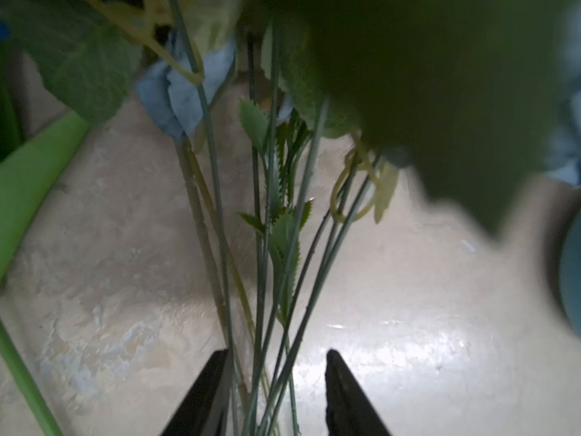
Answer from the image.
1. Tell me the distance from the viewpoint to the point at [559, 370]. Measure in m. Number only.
0.154
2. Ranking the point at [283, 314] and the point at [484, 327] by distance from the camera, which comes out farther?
point at [484, 327]
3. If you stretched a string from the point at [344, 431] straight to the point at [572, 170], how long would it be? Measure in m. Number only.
0.116
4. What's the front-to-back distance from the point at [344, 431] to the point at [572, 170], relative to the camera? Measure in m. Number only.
0.025
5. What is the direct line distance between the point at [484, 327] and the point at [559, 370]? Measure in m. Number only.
0.047
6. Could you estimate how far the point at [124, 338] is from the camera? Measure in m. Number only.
0.130
